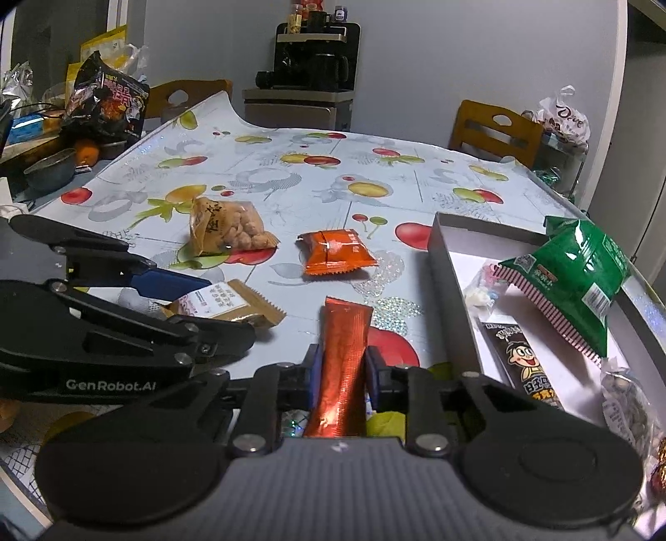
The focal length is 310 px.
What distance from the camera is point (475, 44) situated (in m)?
1.006

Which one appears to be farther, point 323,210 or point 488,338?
point 323,210

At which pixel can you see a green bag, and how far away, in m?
(578, 283), 0.170 m

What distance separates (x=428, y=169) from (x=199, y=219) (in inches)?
16.47

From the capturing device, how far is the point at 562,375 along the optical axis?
170 mm

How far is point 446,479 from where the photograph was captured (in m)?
0.044

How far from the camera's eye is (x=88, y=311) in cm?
8.8

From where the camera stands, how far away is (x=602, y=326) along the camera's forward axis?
15.8 centimetres

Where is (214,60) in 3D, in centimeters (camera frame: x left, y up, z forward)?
(67.3, 117.4, 126.3)

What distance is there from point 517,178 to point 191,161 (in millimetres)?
640

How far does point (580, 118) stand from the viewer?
893 millimetres

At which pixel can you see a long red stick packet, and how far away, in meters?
(343, 366), 0.137 meters

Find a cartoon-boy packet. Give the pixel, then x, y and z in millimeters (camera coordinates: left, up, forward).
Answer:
(522, 366), at (-110, -54, 158)

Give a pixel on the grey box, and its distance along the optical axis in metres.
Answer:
[451, 274], 0.198 metres

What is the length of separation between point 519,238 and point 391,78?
1.302 m

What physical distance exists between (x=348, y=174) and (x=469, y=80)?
1171mm

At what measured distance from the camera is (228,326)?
0.488 ft

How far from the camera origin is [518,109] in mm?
1116

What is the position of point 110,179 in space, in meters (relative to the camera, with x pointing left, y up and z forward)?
(0.385, 0.165, 0.395)

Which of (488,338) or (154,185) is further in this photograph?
(154,185)

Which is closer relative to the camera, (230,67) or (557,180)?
(557,180)
